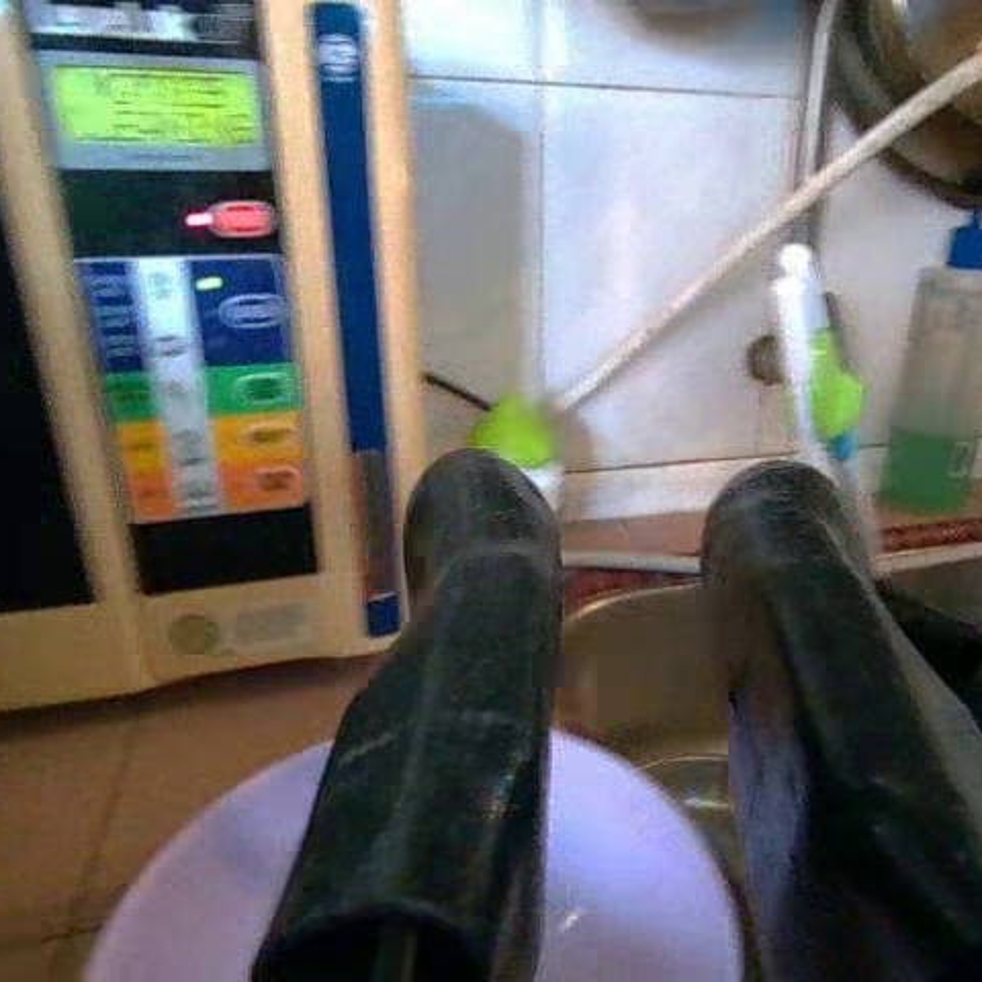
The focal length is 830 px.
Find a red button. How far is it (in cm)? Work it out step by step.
Location: (240, 219)
Edge pixels: (213, 218), (275, 218)
Span in the image = 275 − 213 = 62 px
True span ≈ 2.1 cm
Depth = focal length × true span / span in the image = 830 × 2.1 / 62 = 28.1 cm
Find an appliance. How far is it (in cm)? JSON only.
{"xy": [170, 430], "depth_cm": 31.1}
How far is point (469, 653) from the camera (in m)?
0.067
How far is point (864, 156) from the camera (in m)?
0.422
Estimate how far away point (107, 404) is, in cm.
30.1
